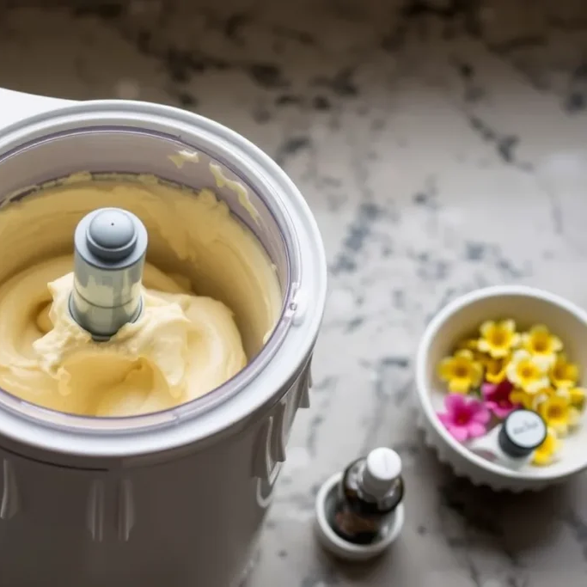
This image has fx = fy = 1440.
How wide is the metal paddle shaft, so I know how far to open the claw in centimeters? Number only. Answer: 2.6
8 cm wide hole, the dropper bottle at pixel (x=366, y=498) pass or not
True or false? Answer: True.
